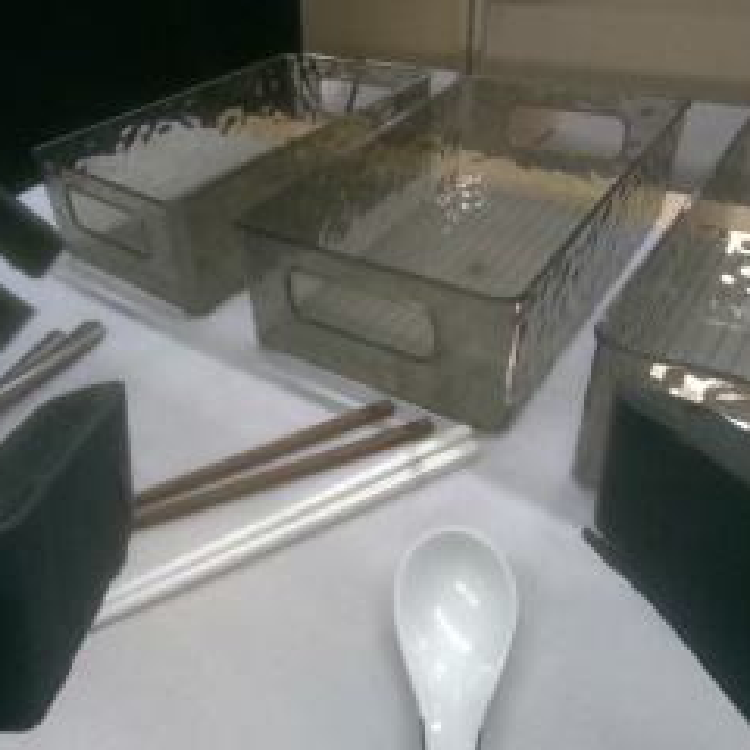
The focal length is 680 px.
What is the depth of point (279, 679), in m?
0.238
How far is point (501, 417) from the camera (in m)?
0.307
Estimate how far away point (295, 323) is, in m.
0.356
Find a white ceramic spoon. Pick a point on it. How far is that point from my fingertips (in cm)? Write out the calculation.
Where the fingertips would meet: at (356, 415), depth ≈ 11.2 cm
White ceramic spoon: at (454, 623), depth ≈ 23.6 cm
Forward = object depth - fingertip depth = 23.6 - 11.2 = 12.4 cm
Right of the fingertips ≈ 4.4 cm
Down from the fingertips ≈ 8.0 cm
Straight-line distance = √(forward² + right² + down²) = √(12.4² + 4.4² + 8.0²) = 15.4 cm
